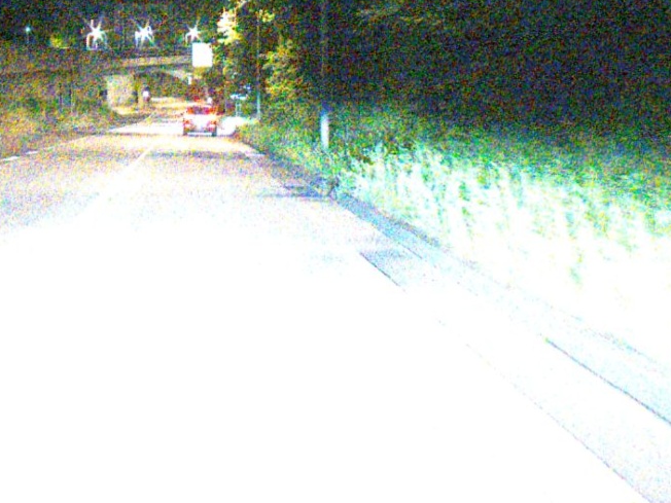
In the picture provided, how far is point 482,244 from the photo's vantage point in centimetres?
1449

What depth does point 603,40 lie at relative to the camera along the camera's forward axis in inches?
889

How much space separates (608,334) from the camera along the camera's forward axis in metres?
10.1

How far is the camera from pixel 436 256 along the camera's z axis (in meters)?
16.4

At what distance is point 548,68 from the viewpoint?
2210 centimetres

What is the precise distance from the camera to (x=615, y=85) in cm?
2156
